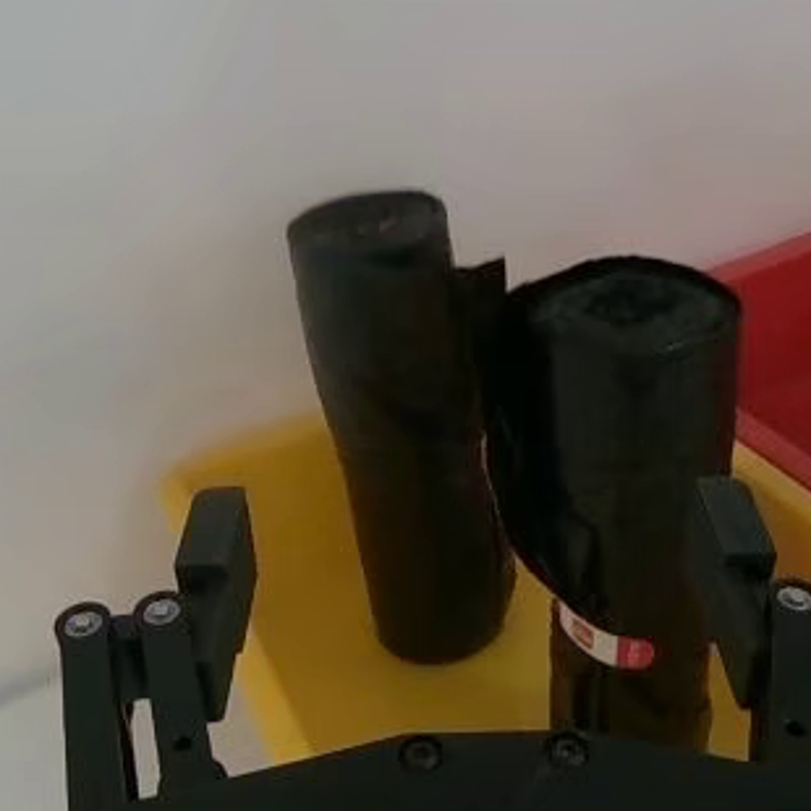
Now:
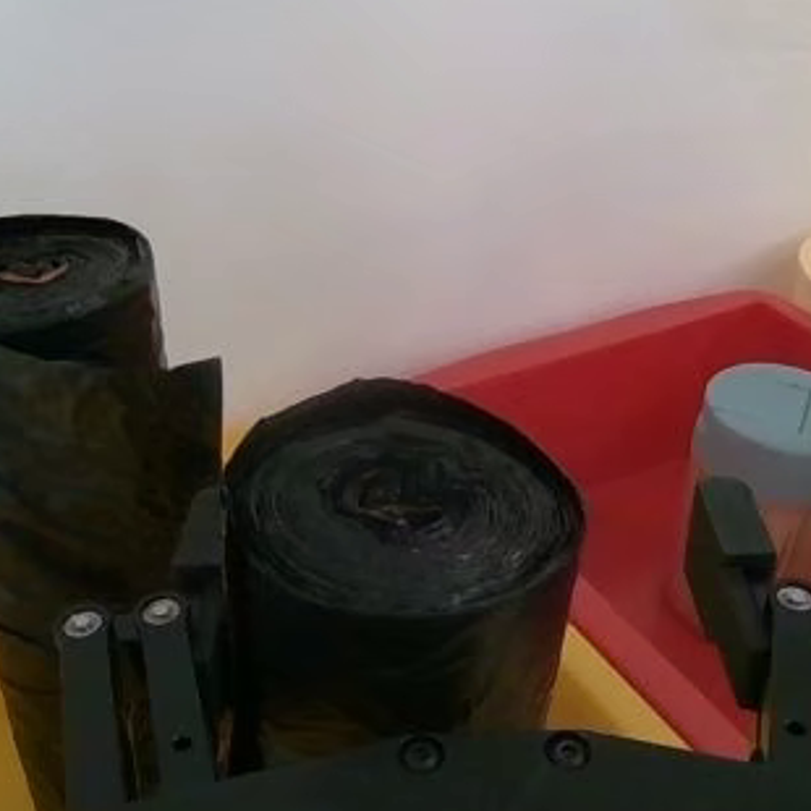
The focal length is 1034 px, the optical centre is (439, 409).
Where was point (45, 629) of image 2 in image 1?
[390, 463]
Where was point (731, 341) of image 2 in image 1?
out of view
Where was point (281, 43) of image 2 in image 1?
[495, 57]
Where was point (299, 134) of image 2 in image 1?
[512, 122]
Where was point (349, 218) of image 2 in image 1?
[552, 181]
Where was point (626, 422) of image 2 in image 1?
[790, 329]
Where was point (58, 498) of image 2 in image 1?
[403, 365]
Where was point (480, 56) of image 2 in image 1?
[640, 45]
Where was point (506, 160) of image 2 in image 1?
[668, 123]
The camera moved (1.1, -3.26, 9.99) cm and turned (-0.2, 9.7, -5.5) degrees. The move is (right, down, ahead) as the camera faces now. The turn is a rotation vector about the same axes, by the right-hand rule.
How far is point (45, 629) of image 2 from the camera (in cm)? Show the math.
Same point in image 1: (390, 463)
Lens distortion: small
Without the rotation = (390, 463) rotated by (0.2, -9.7, 5.5) degrees = (207, 447)
Parallax in y = 447 − 629 = -182 px
Pixels from centre = 447 − 409 = 38 px
Depth = (focal length × move down − pixels from centre × move ahead) / parallax = (1034 × (-3.26) − 38 × 9.99) / (-182) = (-3370.84 − 379.62) / (-182) = -3750.46 / (-182) = 20.6 cm
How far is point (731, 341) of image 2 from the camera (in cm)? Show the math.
Same point in image 1: out of view, so can't triangulate
Depth by eye ≈ 41.8 cm
